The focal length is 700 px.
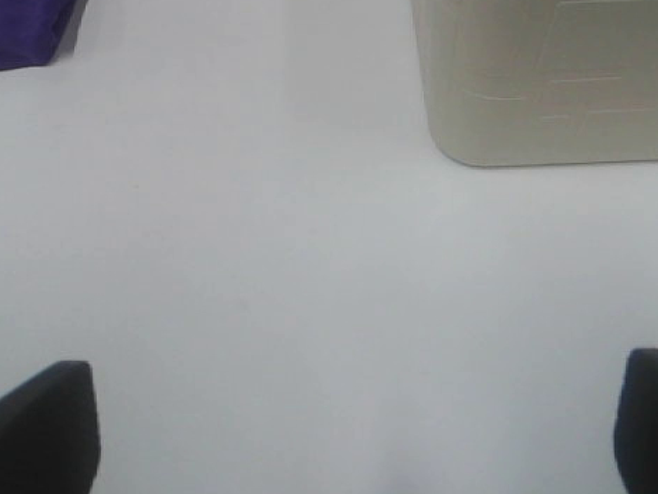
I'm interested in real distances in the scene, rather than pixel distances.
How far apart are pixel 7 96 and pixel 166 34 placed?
0.104m

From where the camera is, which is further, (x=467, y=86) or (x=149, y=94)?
(x=149, y=94)

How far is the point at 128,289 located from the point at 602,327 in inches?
9.39

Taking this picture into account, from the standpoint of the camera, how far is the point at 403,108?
1.371 feet

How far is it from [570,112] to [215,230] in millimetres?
194

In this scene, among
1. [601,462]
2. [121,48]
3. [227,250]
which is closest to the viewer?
[601,462]

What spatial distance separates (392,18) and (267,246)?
0.613 ft

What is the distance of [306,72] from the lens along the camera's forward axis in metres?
0.438

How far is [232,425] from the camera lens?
12.90 inches

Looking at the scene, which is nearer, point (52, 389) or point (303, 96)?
point (52, 389)

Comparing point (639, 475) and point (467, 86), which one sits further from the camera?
point (467, 86)

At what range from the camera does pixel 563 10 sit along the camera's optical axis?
0.936 feet

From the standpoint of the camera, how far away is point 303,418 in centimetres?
32.7

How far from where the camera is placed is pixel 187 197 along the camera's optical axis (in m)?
0.395

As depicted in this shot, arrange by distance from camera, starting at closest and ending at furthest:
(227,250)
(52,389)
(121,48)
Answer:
(52,389) → (227,250) → (121,48)

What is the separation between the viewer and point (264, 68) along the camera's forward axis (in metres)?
0.442

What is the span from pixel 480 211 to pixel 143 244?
0.182 meters

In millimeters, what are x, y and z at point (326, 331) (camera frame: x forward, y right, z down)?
(348, -1, 42)

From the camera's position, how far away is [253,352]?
344 mm

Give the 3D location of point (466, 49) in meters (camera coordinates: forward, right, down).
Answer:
(0.319, 0.063, -0.091)

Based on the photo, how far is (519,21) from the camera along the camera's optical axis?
0.959 feet

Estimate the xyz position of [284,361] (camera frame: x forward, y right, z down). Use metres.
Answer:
(0.342, -0.022, 0.055)

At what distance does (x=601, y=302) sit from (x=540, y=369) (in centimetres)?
4.9
